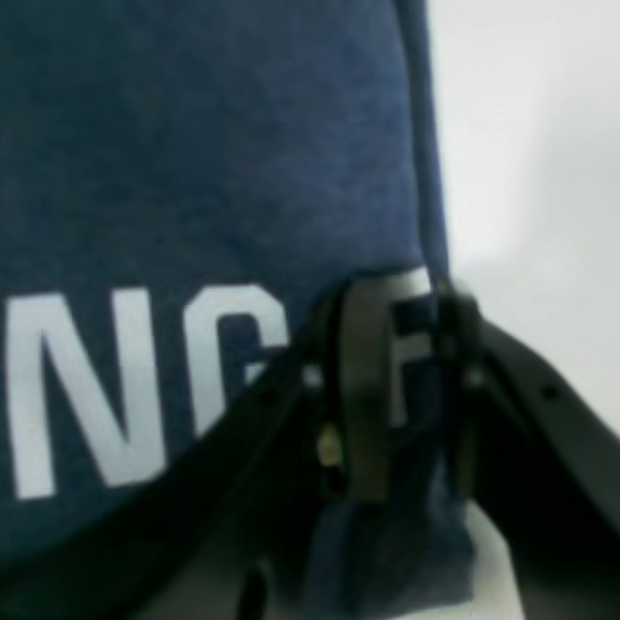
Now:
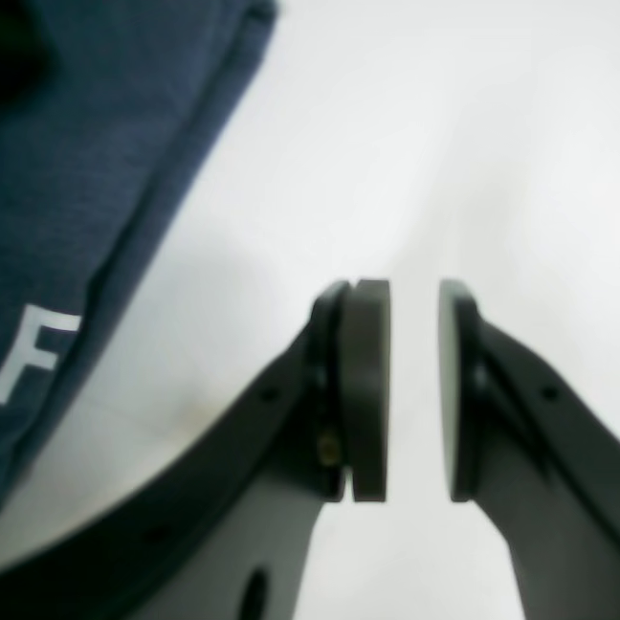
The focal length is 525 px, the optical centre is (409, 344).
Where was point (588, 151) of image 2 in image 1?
out of view
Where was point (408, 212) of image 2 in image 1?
out of view
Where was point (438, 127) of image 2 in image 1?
out of view
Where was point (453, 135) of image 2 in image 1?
out of view
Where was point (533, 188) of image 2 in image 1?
out of view
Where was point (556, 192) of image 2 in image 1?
out of view
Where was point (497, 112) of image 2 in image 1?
out of view
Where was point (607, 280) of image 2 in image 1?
out of view
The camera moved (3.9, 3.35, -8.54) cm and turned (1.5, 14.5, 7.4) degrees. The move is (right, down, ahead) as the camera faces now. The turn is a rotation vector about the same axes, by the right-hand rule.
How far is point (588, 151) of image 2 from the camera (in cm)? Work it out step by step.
Match in image 1: out of view, so can't triangulate
Depth ≈ 25.5 cm
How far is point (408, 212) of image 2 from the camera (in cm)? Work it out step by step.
Match in image 1: out of view, so can't triangulate
Depth ≈ 23.3 cm
